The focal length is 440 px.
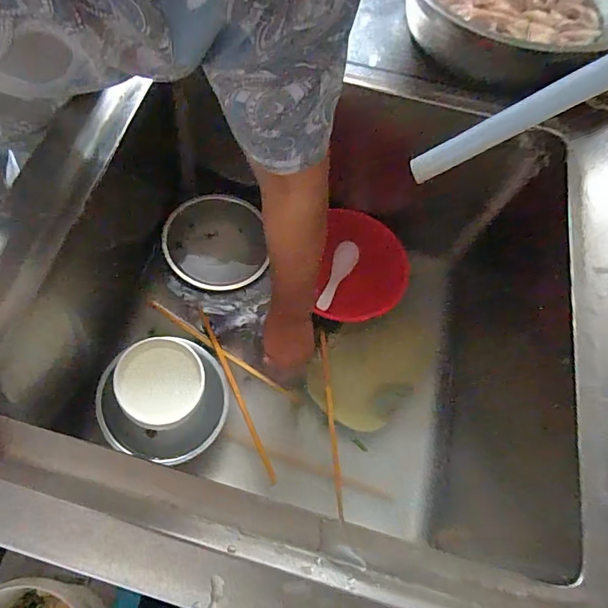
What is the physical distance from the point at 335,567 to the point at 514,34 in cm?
59.7

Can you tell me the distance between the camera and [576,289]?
454 mm

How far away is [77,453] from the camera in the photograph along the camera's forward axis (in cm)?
29.7

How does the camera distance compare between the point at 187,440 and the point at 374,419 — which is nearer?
the point at 187,440

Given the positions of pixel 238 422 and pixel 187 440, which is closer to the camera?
pixel 187 440

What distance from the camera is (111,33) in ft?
0.754

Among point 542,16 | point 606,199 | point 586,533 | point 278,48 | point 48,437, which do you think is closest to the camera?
point 278,48

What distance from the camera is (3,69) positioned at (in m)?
0.228

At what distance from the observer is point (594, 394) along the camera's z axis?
0.401 m

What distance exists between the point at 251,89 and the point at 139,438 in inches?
16.49

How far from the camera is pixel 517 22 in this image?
581 mm

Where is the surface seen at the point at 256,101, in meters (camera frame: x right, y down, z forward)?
(-0.037, -0.138, 0.310)

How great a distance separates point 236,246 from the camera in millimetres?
674

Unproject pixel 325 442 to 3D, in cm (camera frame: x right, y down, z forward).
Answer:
(2.0, 18.4, 59.1)

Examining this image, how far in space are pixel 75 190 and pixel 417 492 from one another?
0.538 m

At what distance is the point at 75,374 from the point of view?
0.544m

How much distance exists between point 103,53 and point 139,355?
0.383 m

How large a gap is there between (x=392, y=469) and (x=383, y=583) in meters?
0.326

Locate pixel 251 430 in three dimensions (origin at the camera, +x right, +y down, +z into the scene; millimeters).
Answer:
(-74, 165, 565)

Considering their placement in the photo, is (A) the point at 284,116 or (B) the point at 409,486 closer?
(A) the point at 284,116

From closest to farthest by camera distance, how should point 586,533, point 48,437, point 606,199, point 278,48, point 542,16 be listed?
point 278,48 → point 48,437 → point 586,533 → point 606,199 → point 542,16

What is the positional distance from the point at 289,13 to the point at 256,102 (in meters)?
0.072

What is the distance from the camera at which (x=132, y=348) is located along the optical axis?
0.542 metres
